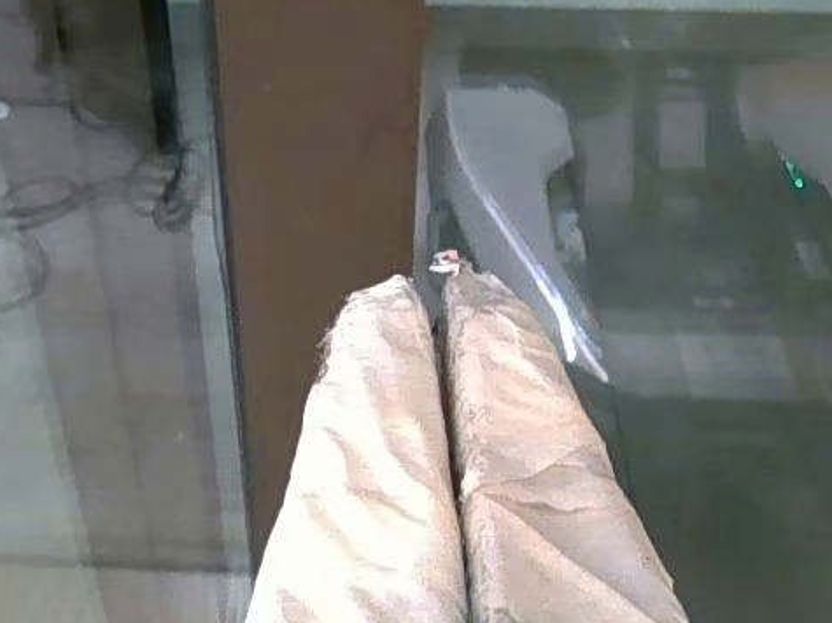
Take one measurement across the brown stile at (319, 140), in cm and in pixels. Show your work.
Real span ~ 8.4 cm
Endpoints: (218, 140), (417, 140)
Apparent span = 417 - 218 = 199 px
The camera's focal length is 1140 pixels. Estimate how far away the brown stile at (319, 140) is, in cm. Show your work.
Depth = focal length * real span / apparent span = 1140 * 8.4 / 199 = 48.1 cm
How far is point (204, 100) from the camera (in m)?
0.49
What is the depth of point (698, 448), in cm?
67.9
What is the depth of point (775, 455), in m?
0.68
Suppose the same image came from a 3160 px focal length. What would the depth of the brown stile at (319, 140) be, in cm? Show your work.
Depth = focal length * real span / apparent span = 3160 * 8.4 / 199 = 133.4 cm
